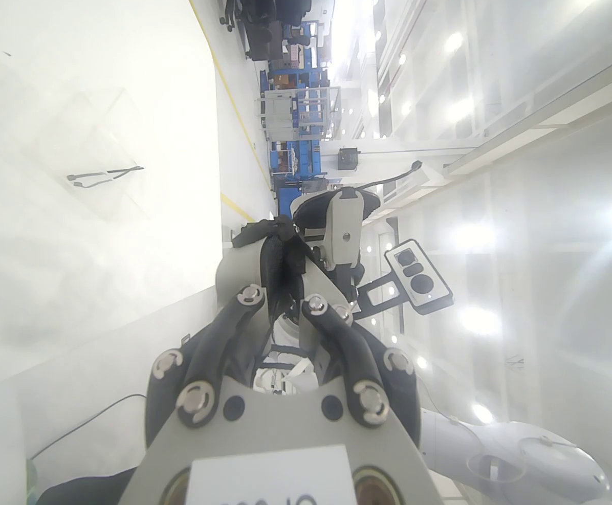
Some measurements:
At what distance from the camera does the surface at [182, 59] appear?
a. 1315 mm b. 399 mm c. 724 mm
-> b
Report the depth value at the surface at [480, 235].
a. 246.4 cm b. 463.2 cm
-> b
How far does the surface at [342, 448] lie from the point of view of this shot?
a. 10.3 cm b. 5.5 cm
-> b
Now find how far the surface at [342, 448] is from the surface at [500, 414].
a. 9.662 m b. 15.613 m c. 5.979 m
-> c
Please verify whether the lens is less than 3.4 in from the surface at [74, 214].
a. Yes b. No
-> b
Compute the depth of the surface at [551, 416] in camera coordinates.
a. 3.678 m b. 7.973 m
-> a
